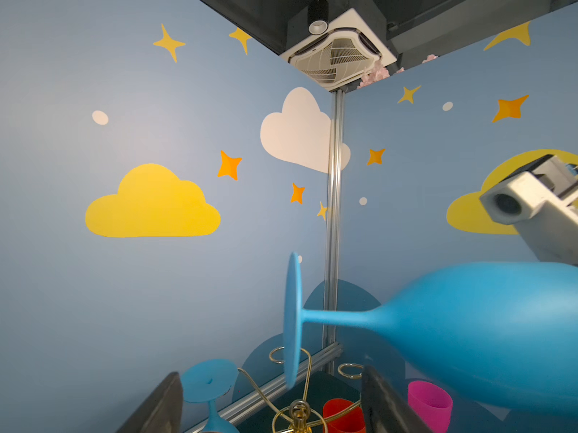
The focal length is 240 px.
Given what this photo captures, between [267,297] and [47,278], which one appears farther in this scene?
[267,297]

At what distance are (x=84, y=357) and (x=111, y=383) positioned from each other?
70 mm

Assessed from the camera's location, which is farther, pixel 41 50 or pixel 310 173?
pixel 310 173

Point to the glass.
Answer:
[491,329]

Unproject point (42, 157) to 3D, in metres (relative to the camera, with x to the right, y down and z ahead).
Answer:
(-0.346, -0.078, 0.321)

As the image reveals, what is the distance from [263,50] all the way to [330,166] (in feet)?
1.231

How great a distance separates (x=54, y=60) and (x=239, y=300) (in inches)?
20.43

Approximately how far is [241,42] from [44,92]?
378 mm

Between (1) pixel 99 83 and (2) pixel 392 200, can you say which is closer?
(1) pixel 99 83

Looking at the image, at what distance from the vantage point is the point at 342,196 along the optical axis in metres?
0.865

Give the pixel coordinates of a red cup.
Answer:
[346,426]

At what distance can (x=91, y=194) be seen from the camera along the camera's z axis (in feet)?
1.191

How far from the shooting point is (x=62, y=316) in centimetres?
33.7

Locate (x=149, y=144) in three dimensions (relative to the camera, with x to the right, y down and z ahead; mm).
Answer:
(-250, -118, 425)

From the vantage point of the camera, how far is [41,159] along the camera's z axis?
1.051 ft

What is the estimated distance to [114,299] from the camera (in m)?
0.389

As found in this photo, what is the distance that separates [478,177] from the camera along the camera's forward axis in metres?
0.640

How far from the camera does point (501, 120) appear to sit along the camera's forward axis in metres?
0.622

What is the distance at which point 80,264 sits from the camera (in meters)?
0.354
